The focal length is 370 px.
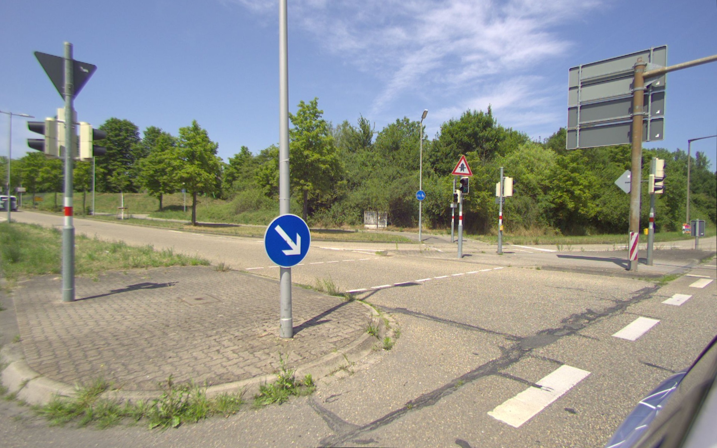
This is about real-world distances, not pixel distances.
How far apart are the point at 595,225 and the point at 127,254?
126 feet

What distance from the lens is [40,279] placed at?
8.04 metres

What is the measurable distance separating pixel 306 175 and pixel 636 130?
19.0 meters

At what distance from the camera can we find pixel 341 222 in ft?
108

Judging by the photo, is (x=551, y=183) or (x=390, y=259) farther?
(x=551, y=183)

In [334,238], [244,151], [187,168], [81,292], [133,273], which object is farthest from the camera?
[244,151]

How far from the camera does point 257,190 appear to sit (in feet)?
125

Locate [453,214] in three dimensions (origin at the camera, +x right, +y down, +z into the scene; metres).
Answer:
(8.47, -0.46, 31.46)

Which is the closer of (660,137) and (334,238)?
(660,137)

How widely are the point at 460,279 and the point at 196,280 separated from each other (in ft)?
20.2

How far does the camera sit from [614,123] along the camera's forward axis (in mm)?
11784

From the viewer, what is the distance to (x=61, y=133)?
20.6ft

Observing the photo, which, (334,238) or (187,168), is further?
(187,168)

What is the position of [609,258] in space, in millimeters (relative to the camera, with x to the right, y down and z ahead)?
(9498, 1402, 13769)

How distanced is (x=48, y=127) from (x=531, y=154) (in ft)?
121

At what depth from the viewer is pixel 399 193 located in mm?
29696

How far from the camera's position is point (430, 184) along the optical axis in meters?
30.8

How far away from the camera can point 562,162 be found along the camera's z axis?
32148 mm

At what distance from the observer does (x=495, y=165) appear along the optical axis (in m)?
33.0

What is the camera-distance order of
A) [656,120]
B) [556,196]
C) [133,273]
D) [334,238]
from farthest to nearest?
1. [556,196]
2. [334,238]
3. [656,120]
4. [133,273]

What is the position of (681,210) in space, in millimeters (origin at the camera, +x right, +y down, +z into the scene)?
(45736, -1220, 51685)

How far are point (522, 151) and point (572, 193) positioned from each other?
6.23 m

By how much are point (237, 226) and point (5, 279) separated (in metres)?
23.1
